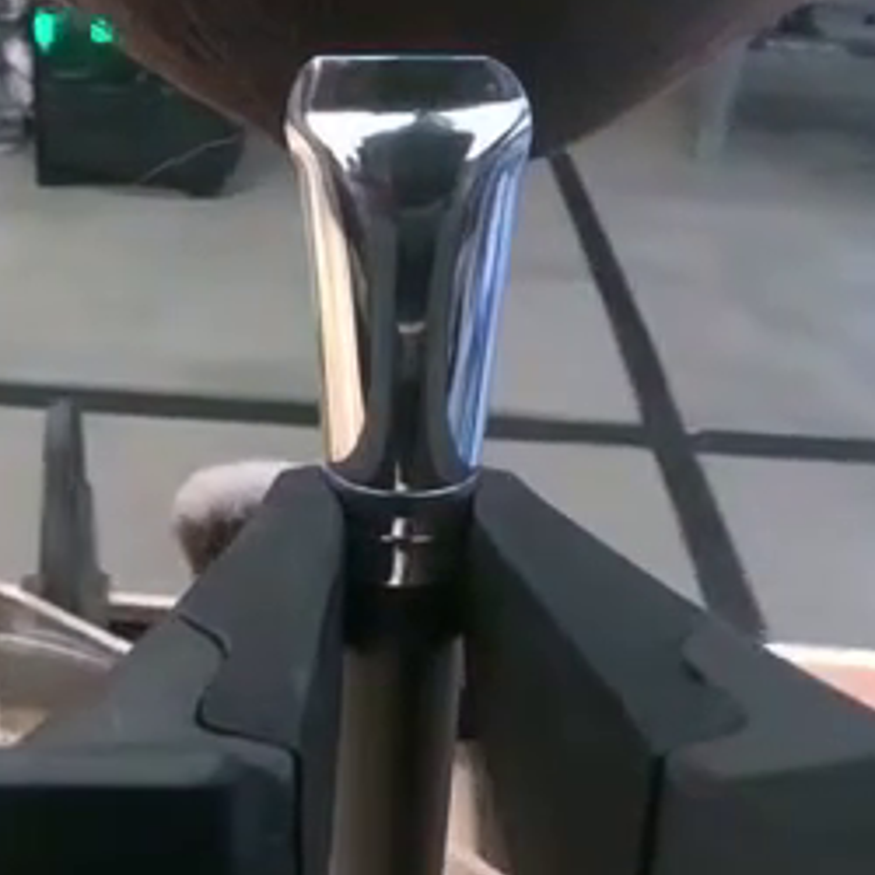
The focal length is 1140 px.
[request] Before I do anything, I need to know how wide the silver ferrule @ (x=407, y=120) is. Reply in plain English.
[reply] 1.6cm, roughly.
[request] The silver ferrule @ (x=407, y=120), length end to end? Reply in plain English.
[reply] 3.5cm end to end.
